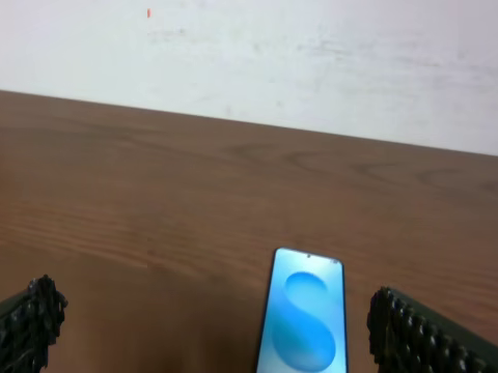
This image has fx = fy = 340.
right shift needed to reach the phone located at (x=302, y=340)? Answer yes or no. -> Yes.
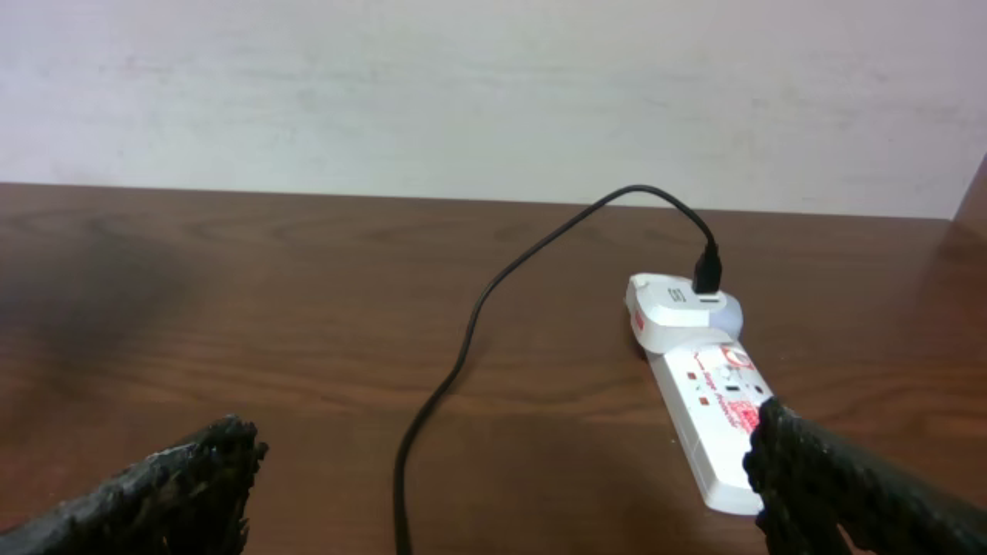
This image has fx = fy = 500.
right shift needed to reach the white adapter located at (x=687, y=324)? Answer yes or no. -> Yes.
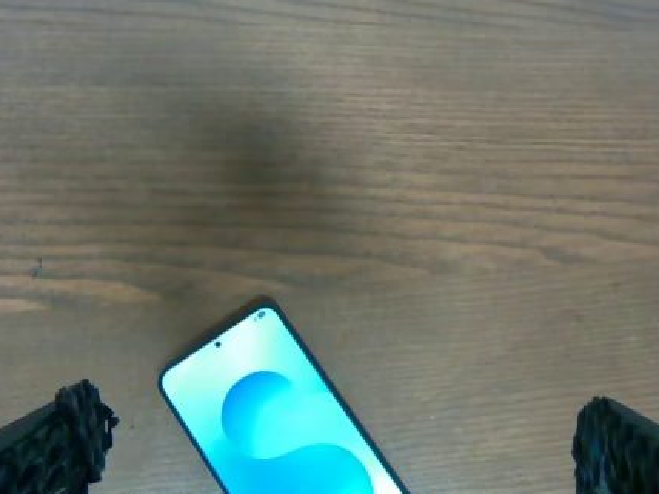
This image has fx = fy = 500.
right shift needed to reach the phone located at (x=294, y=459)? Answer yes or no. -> No.
